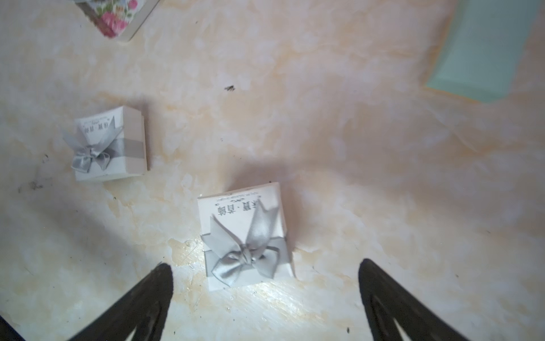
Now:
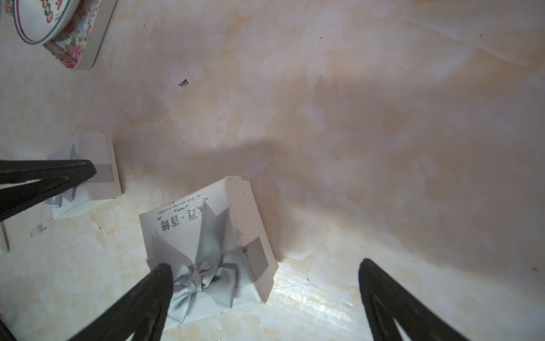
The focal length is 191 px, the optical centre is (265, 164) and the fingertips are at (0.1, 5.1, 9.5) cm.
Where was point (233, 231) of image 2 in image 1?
[279, 224]
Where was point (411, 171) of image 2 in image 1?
[398, 203]
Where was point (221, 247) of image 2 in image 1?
[268, 235]
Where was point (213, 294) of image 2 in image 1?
[259, 268]
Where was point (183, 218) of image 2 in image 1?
[238, 208]
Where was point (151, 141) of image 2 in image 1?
[187, 129]
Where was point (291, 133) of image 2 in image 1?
[319, 156]
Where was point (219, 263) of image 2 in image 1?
[266, 246]
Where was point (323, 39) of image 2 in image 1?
[356, 93]
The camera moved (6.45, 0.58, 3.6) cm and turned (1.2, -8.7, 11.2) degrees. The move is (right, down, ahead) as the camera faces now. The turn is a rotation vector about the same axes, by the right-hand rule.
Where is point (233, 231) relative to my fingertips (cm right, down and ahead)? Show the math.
Match in image 1: (279, 224)
Lens distortion: small
With the camera's turn undone = (279, 224) rotated by (-1.2, 8.7, -11.2) degrees = (321, 223)
Disparity in x = 321 - 233 = 88 px
Pixels from centre = 321 - 265 = 56 px
Depth = (focal length · move right - pixels from centre · move ahead) / disparity = (191 · 6.45 - 56 · 3.6) / 88 = (1231.95 - 201.6) / 88 = 1030.35 / 88 = 11.7 cm
Right of the camera ≈ -2.0 cm
Down from the camera ≈ 3.9 cm
Offset = (right, down, depth) - fingertips = (-2.0, 3.9, 11.7) - (0.1, 5.1, 9.5) = (-2.1, -1.2, 2.2) cm
Between the fingers? no
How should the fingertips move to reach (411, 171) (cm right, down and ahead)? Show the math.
Match in image 1: (398, 203)
Lens distortion: small
With the camera's turn undone = (398, 203) rotated by (-1.2, 8.7, -11.2) degrees = (454, 179)
Disparity in x = 454 - 411 = 43 px
Pixels from centre = 454 - 265 = 189 px
Depth = (focal length · move right - pixels from centre · move ahead) / disparity = (191 · 6.45 - 189 · 3.6) / 43 = (1231.95 - 680.4) / 43 = 551.55 / 43 = 12.8 cm
Right of the camera = (x - centre x) · depth / focal length = (411 - 265) · 12.8 / 191 = 9.8 cm
Down from the camera = (y - centre y) · depth / focal length = (171 - 164) · 12.8 / 191 = 0.5 cm
Offset = (right, down, depth) - fingertips = (9.8, 0.5, 12.8) - (0.1, 5.1, 9.5) = (9.7, -4.6, 3.3) cm
Between the fingers? no
